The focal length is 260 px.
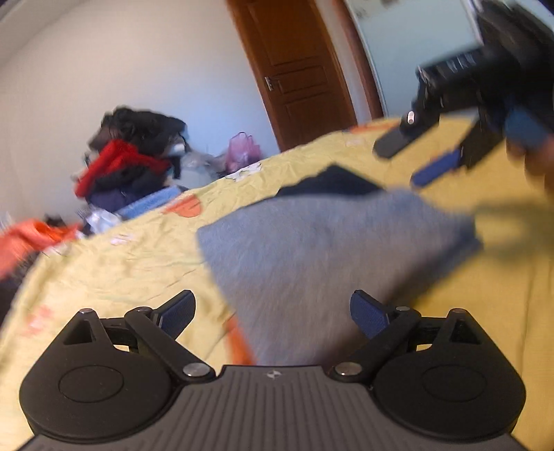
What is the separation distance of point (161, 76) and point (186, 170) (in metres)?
1.038

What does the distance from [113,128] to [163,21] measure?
1.244 metres

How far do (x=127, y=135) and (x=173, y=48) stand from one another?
103.6 centimetres

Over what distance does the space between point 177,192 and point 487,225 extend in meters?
0.837

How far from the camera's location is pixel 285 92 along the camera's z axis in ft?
7.229

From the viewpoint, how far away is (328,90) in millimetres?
2294

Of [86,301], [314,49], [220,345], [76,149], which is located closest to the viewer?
[220,345]

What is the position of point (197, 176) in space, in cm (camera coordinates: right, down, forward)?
(-54.0, -38.2, 176.3)

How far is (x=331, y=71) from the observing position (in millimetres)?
2230

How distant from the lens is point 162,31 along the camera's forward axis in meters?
1.707

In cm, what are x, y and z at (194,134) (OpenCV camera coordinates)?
(-71.1, -86.7, 215.6)

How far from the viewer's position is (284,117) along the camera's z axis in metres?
2.283

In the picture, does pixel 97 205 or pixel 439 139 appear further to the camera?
pixel 97 205

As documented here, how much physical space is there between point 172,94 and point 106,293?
7.244 ft

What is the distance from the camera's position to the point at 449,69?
0.109 m

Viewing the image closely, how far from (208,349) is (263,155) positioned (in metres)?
2.346

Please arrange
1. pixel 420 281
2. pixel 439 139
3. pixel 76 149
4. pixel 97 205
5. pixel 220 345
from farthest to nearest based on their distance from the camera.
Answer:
1. pixel 76 149
2. pixel 97 205
3. pixel 439 139
4. pixel 220 345
5. pixel 420 281

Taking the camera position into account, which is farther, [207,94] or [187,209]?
[207,94]

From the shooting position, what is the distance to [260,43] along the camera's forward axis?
1.972 meters

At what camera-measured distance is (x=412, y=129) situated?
142mm

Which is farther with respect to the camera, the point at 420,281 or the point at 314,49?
the point at 314,49

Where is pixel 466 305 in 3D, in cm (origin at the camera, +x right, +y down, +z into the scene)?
(13.0, 5.0, 13.3)

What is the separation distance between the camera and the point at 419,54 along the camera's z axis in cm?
84.6
